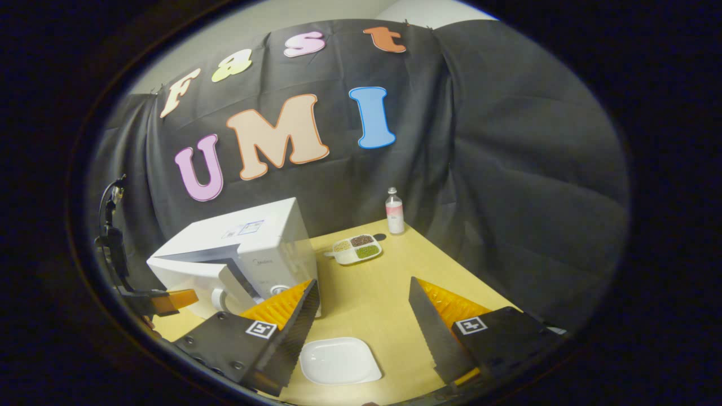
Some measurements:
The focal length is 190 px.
Give me the depth of the point at column 437, row 329. It's about 7.3 centimeters away.
Depth reading at the point at column 431, row 141? 71.3 centimeters, roughly.
Q: distance between the point at column 477, row 144 and the point at column 249, row 198? Close to 96.0 centimeters.
I'd like to know the distance between the point at column 268, row 234 and the point at column 329, row 114. It's about 54.8 centimeters.
Find the distance between the point at column 491, row 169 and the point at column 431, row 141. 29.8 centimeters or so.
In this picture, how far from the camera is the point at column 491, row 169? Somewhere near 56.4 centimeters.
